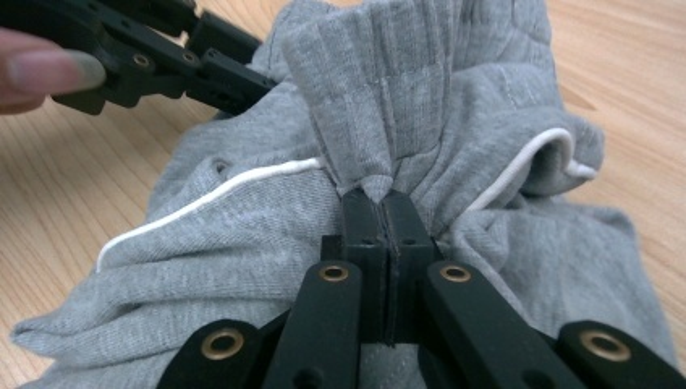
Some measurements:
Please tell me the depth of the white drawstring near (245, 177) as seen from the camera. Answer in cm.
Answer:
12.1 cm from the camera.
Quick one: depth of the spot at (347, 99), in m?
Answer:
Looks like 0.106 m.
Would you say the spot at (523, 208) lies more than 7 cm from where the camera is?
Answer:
Yes
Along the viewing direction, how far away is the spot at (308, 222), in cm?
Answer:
Its depth is about 11.4 cm.
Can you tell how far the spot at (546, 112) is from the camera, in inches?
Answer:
About 4.2 in.
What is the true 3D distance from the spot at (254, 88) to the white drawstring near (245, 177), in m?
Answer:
Close to 0.060 m.
